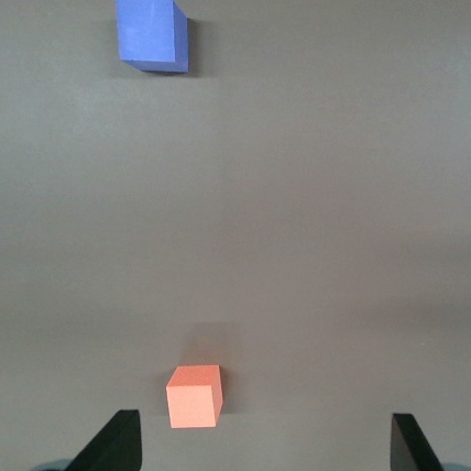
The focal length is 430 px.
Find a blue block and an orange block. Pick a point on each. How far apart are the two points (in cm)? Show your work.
Blue block: at (152, 26), depth ≈ 44.3 cm
Orange block: at (193, 390), depth ≈ 55.8 cm
Difference in the image plane ≈ 41.4 cm
Depth difference = 55.8 - 44.3 = 11.5 cm
Distance = √(difference in the image plane² + depth difference²) = √(41.4² + 11.5²) = 43.0 cm
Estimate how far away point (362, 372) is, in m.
0.620
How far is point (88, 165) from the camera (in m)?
0.538
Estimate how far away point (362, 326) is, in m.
0.601
